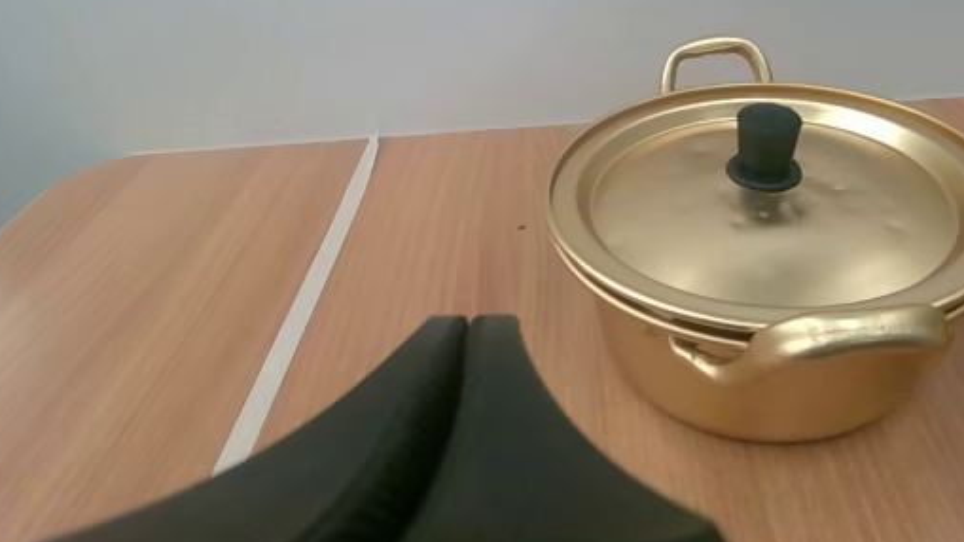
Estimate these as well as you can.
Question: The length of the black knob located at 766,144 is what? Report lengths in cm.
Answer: Around 3.2 cm.

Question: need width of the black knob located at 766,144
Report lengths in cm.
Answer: Around 2.1 cm.

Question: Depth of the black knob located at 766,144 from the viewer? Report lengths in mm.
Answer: Around 265 mm.

